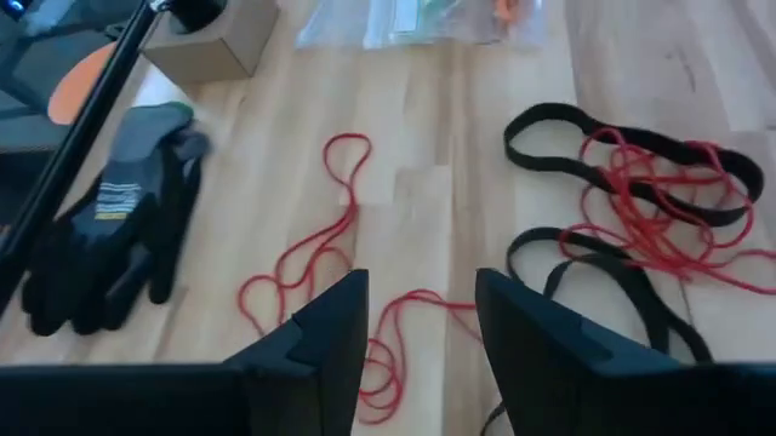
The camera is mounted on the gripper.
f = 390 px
Looking at the image, is the small cardboard box located at column 211, row 55 to the left or to the right of the gripper's fingertips?
[A] right [B] left
B
Left or right: which lateral move takes the gripper away from the glove?
[A] right [B] left
A
If the goal is to close the gap to the small cardboard box located at column 211, row 55, should the gripper travel up or down in the image?
[A] down [B] up
B
Which way in the image, up or down, should the robot move the small cardboard box located at column 211, row 55 to put it at the glove?
[A] up [B] down
B
